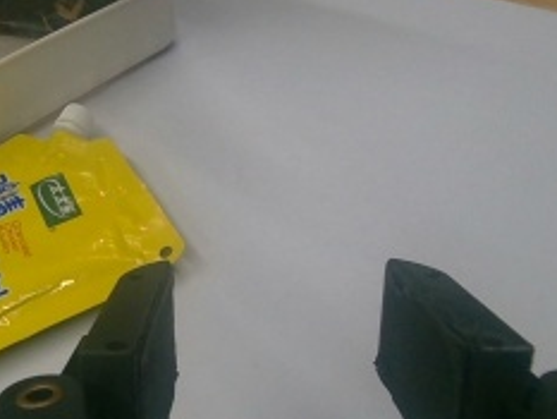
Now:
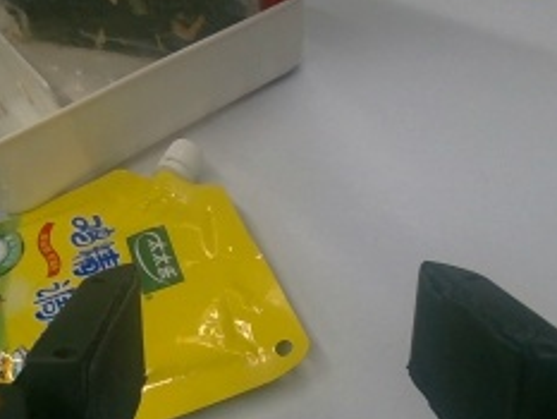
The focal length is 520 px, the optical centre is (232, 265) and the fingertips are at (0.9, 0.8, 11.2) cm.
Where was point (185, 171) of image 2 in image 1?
[77, 129]
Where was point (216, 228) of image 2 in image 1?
[108, 173]
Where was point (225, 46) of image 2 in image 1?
[104, 24]
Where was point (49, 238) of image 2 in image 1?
out of view
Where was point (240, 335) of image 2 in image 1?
[129, 246]
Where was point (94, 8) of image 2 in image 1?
out of view
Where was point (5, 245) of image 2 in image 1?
out of view
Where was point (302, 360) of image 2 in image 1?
[179, 258]
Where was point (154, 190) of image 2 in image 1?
[51, 147]
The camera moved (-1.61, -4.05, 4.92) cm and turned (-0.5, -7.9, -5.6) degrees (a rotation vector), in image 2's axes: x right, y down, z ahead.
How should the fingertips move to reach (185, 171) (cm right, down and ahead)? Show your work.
In image 1: (77, 129)
Lens distortion: small
Corrected for the turn = (77, 129) rotated by (0.5, 7.9, 5.6) degrees = (166, 117)
Shift in y = 117 - 171 = -54 px
Pixels from centre = 117 - 265 = -148 px
Depth = (focal length · move down - pixels from centre · move ahead) / shift = (520 · (-4.05) - (-148) · 4.92) / (-54) = (-2106 - (-728.16)) / (-54) = -1377.84 / (-54) = 25.5 cm
Right of the camera = (x - centre x) · depth / focal length = (185 - 232) · 25.5 / 520 = -2.3 cm
Down from the camera = (y - centre y) · depth / focal length = (171 - 265) · 25.5 / 520 = -4.6 cm
From the fingertips = (right, down, depth) - fingertips = (-2.3, -4.6, 25.5) - (0.9, 0.8, 11.2) = (-3.2, -5.4, 14.3) cm
Would closing now pinch that exact spot? no
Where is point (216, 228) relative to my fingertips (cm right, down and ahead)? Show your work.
In image 1: (108, 173)
Lens distortion: small
Corrected for the turn = (108, 173) rotated by (0.5, 7.9, 5.6) degrees = (191, 162)
Shift in y = 162 - 228 = -66 px
Pixels from centre = 162 - 265 = -103 px
Depth = (focal length · move down - pixels from centre · move ahead) / shift = (520 · (-4.05) - (-103) · 4.92) / (-66) = (-2106 - (-506.76)) / (-66) = -1599.24 / (-66) = 24.2 cm
Right of the camera = (x - centre x) · depth / focal length = (216 - 232) · 24.2 / 520 = -0.7 cm
Down from the camera = (y - centre y) · depth / focal length = (228 - 265) · 24.2 / 520 = -1.7 cm
From the fingertips = (right, down, depth) - fingertips = (-0.7, -1.7, 24.2) - (0.9, 0.8, 11.2) = (-1.6, -2.5, 13.0) cm
Would closing now pinch that exact spot? no
